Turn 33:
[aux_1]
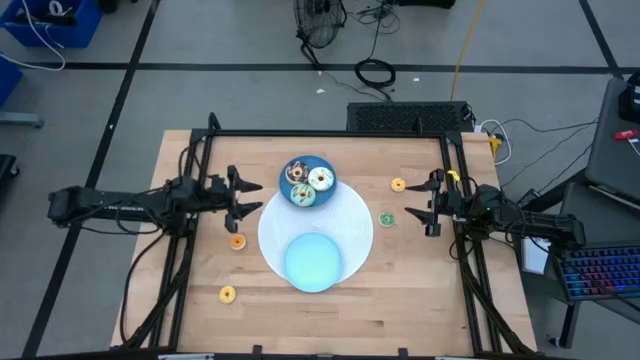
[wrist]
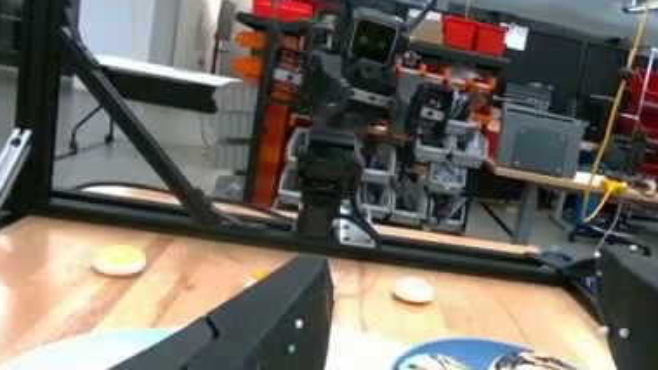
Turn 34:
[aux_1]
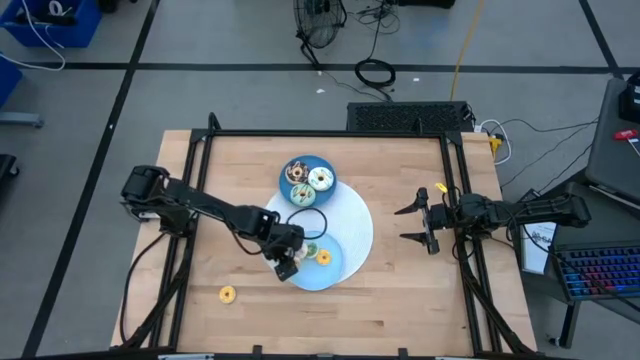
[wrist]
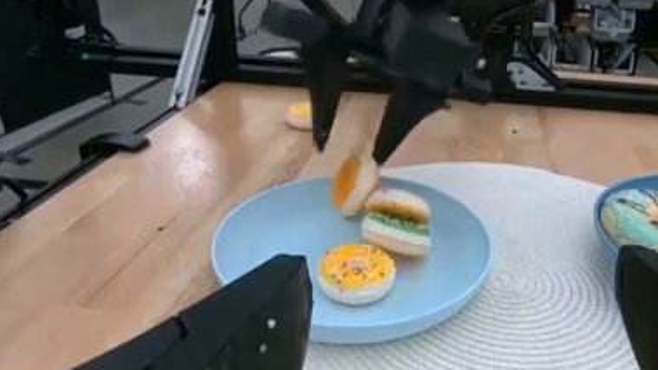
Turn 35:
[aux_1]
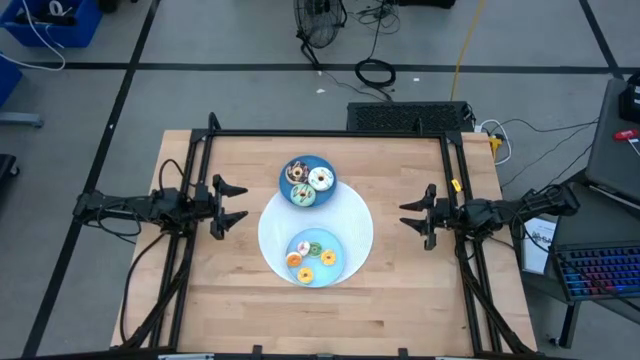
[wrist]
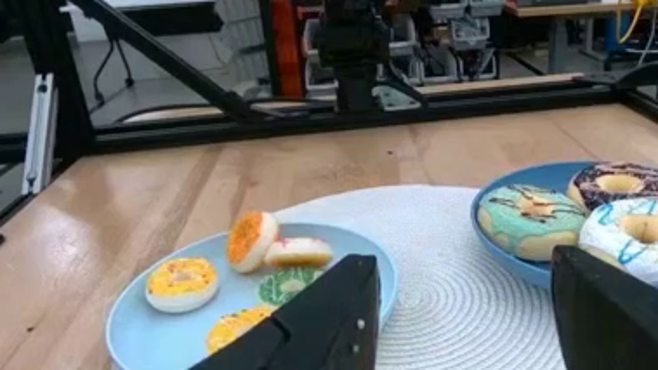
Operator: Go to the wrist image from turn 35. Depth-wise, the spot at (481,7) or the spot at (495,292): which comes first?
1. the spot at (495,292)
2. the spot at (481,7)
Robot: 1
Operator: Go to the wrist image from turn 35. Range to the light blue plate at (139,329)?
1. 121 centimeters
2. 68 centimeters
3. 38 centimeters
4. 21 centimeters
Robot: 3
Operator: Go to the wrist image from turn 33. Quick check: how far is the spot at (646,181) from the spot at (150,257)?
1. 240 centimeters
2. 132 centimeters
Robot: 1
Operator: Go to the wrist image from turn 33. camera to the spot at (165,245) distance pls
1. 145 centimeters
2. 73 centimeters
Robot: 2
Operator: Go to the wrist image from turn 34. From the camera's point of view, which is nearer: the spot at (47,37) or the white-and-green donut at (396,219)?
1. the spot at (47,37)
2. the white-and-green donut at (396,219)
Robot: 2
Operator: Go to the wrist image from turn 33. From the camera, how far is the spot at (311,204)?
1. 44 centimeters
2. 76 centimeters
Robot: 2
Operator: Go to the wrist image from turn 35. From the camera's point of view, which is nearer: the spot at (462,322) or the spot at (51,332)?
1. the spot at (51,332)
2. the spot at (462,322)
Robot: 2
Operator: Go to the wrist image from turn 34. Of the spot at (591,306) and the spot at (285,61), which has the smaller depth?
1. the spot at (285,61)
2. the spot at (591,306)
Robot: 2
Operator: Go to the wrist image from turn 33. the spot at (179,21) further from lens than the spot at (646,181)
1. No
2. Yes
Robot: 2
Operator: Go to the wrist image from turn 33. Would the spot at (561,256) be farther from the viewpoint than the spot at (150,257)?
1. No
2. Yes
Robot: 2
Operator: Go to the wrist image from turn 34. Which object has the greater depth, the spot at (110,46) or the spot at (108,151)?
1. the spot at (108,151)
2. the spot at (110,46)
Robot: 2
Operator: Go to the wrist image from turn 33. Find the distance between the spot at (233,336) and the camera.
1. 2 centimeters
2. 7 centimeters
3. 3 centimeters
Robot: 2
